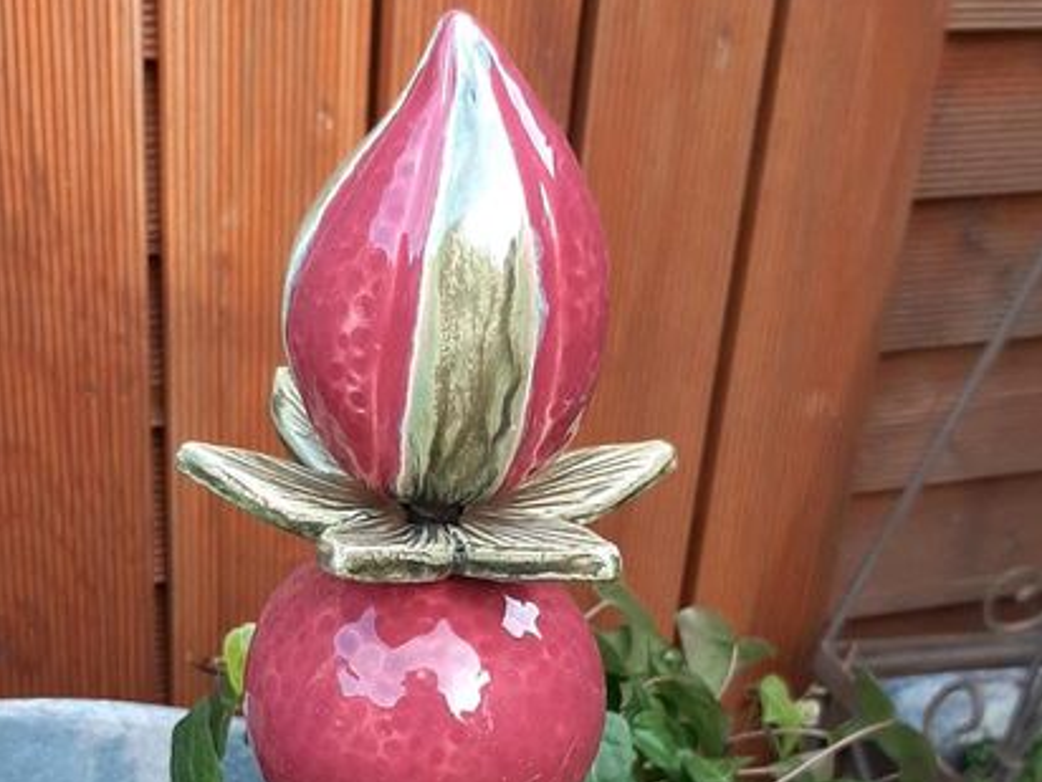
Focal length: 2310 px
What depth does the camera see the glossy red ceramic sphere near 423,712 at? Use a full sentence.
Relative to the camera, the glossy red ceramic sphere near 423,712 sits at a depth of 555 mm.
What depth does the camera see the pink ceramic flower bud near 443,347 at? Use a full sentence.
Relative to the camera, the pink ceramic flower bud near 443,347 sits at a depth of 530 mm.
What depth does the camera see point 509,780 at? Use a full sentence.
Relative to the camera, point 509,780 sits at a depth of 565 mm.
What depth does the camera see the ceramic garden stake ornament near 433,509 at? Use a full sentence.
Relative to the camera, the ceramic garden stake ornament near 433,509 sits at a depth of 566 mm.
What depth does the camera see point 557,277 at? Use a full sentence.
Relative to the camera, point 557,277 sits at a depth of 538 mm.
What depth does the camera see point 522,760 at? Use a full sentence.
Relative to the camera, point 522,760 sits at a depth of 565 mm.
